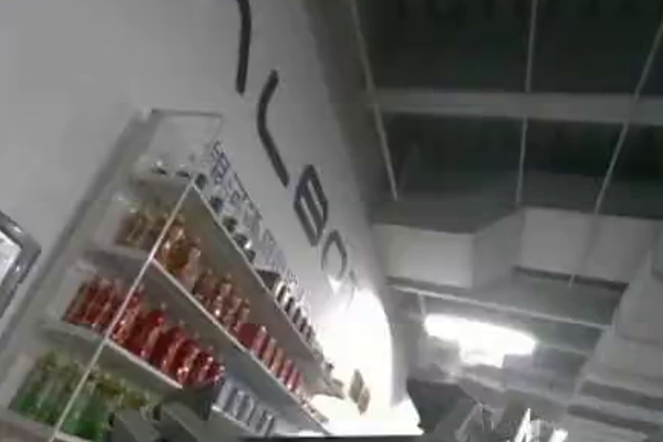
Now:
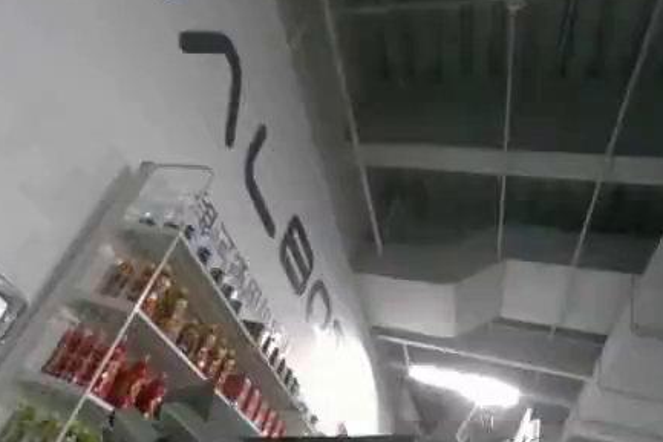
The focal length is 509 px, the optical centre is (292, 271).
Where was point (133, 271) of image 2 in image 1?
[147, 221]
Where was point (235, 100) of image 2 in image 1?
[245, 44]
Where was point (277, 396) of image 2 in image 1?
[293, 344]
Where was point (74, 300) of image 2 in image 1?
[90, 250]
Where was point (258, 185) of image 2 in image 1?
[271, 134]
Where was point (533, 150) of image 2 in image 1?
[557, 92]
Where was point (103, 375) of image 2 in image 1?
[121, 322]
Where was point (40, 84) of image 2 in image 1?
[45, 31]
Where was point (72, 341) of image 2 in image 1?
[90, 291]
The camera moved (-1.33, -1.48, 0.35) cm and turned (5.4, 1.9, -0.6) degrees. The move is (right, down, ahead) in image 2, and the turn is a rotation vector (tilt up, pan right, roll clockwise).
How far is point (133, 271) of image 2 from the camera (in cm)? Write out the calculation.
Match in image 1: (147, 221)
Lens distortion: small
Without the rotation = (147, 221) rotated by (-5.4, -1.9, 0.6) degrees = (130, 267)
Shift in y = 267 - 271 = -4 px, too small to triangulate
Depth by eye ~ 169.4 cm
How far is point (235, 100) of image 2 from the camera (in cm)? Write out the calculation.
Match in image 1: (245, 44)
Lens distortion: small
Without the rotation = (245, 44) rotated by (-5.4, -1.9, 0.6) degrees = (232, 98)
Shift in x = 232 - 235 = -3 px, too small to triangulate
Depth by eye ~ 247.3 cm
